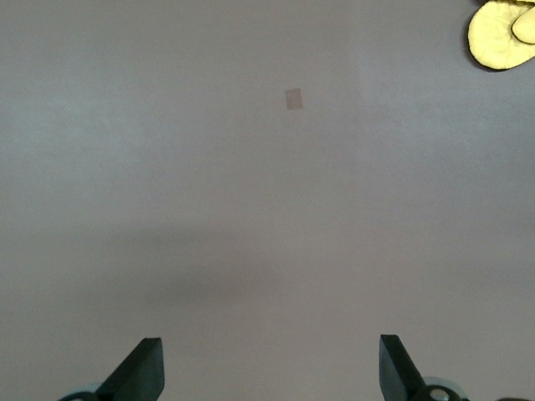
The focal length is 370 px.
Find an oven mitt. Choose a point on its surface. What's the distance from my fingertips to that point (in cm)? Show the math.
Where the fingertips would meet: at (273, 343), depth ≈ 16.4 cm
Oven mitt: at (495, 47), depth ≈ 52.1 cm
Forward = object depth − fingertip depth = 52.1 − 16.4 = 35.7 cm
Right of the fingertips ≈ 29.7 cm
Down from the fingertips ≈ -28.8 cm
Straight-line distance = √(forward² + right² + down²) = √(35.7² + 29.7² + (-28.8)²) = 54.6 cm
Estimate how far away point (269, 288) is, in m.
0.587
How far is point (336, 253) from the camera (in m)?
0.576
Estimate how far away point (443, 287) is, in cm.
57.8
